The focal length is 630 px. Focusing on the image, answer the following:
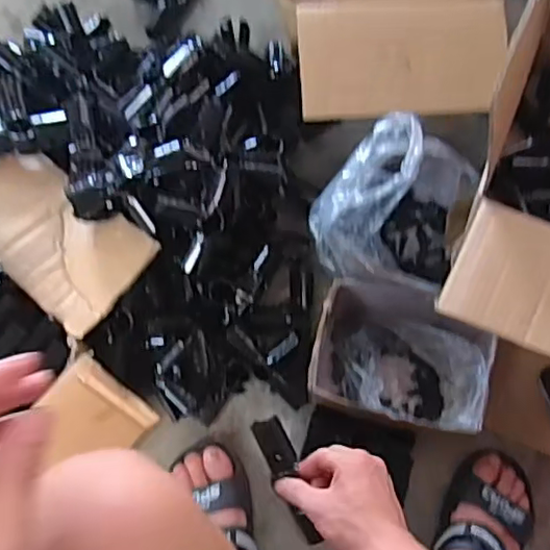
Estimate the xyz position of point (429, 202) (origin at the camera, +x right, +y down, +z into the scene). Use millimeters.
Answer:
(216, -99, 879)

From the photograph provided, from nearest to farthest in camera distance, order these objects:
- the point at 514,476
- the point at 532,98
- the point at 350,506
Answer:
the point at 350,506 → the point at 514,476 → the point at 532,98

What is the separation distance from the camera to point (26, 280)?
0.718 metres

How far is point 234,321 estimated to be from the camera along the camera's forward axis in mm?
793

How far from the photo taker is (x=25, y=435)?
298 mm

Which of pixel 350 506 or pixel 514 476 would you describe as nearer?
pixel 350 506

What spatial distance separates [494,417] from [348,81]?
0.482 meters

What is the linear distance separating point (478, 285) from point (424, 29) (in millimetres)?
357

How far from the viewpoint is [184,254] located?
2.472 ft

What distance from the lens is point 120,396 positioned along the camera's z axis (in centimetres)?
73.5

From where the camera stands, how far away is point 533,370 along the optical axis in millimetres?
778

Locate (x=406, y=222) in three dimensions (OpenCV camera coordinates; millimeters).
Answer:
(184, -71, 876)

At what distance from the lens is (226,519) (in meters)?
0.711

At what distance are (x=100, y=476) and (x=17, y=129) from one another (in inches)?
20.99

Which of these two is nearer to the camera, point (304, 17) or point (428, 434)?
point (428, 434)

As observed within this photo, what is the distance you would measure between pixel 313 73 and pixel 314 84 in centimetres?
1.4

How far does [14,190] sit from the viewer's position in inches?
30.73

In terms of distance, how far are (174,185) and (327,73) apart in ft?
0.840

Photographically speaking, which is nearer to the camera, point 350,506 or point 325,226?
point 350,506

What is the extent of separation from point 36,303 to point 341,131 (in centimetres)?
47.2

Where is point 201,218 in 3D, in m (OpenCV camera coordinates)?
(-0.080, -0.061, 0.729)

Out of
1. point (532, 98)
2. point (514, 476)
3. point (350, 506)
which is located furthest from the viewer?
point (532, 98)

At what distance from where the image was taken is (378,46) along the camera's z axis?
825 mm
